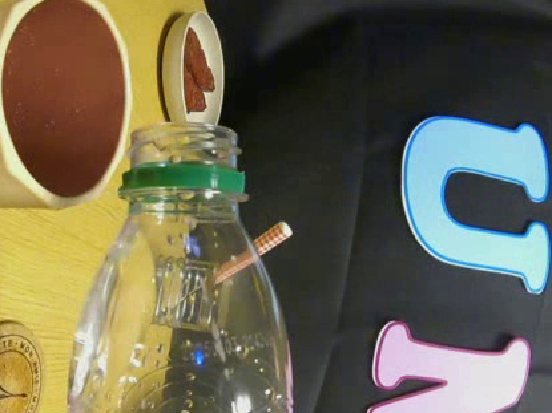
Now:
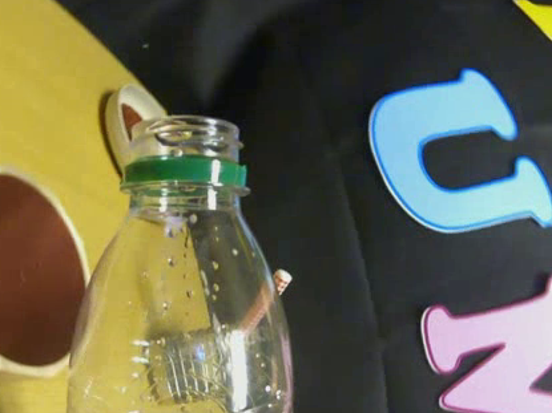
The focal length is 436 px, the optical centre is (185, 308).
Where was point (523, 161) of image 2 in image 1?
[538, 226]
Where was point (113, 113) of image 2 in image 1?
[177, 33]
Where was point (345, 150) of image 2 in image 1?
[376, 150]
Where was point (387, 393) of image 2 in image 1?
[323, 386]
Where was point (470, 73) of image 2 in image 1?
[527, 129]
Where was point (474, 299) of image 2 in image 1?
[436, 331]
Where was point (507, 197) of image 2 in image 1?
[508, 251]
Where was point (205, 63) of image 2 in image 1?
[278, 24]
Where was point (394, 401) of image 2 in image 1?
[326, 396]
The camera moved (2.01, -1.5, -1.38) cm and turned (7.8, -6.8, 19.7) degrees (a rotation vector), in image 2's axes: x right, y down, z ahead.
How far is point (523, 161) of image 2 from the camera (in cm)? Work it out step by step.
In image 1: (538, 226)
Lens distortion: too large to triangulate
Estimated depth ≈ 52.6 cm
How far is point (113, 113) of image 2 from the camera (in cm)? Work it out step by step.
In image 1: (177, 33)
Lens distortion: too large to triangulate
Estimated depth ≈ 51.9 cm
